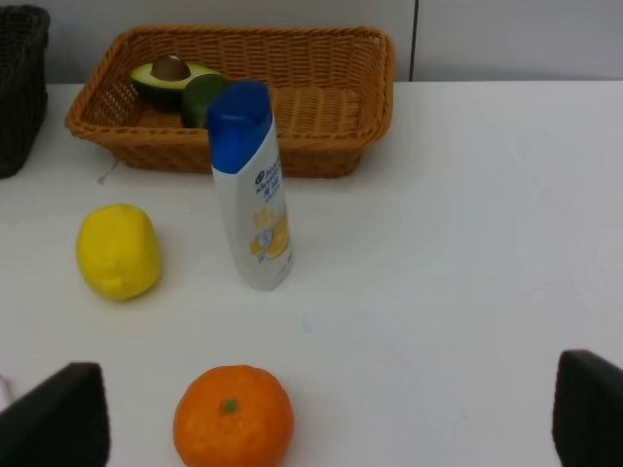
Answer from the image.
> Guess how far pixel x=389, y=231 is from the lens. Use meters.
I'd estimate 0.505 meters.
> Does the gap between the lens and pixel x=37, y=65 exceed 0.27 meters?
yes
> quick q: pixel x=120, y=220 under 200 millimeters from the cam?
no
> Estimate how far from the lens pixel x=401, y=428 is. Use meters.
That's 0.389 meters.
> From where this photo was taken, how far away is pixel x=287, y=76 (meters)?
Maybe 0.638 meters.
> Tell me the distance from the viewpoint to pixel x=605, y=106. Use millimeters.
Estimated at 595 millimeters.
